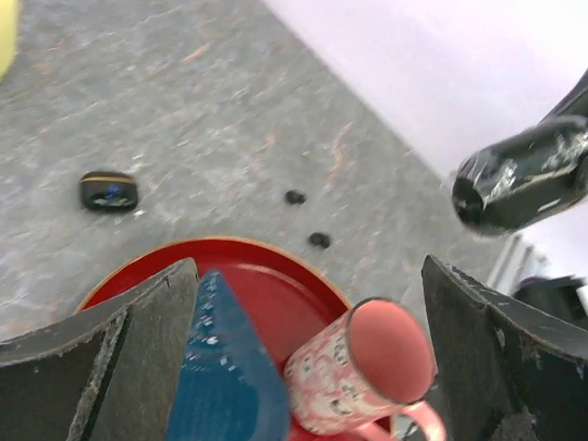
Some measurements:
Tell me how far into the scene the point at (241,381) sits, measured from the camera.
14.2 in from the camera.

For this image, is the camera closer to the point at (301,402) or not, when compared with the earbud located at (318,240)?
yes

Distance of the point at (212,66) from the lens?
Approximately 25.1 in.

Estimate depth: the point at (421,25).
Estimated at 27.9 in.

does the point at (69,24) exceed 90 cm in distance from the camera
no

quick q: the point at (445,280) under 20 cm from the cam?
yes

